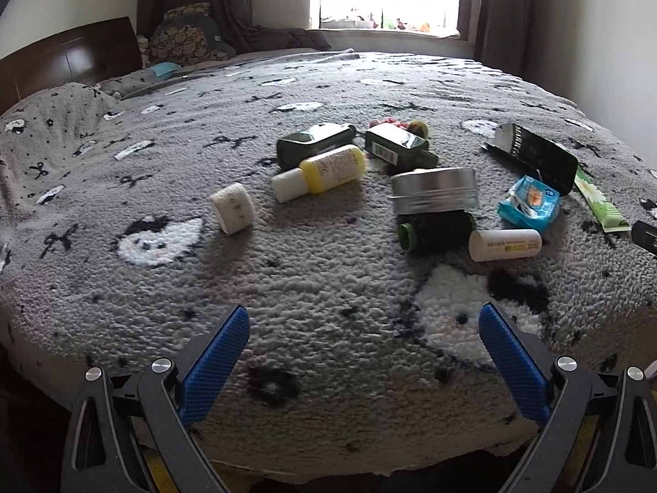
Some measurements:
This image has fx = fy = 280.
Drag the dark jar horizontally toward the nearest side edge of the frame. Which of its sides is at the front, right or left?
Right

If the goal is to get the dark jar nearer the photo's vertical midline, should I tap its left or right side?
Right

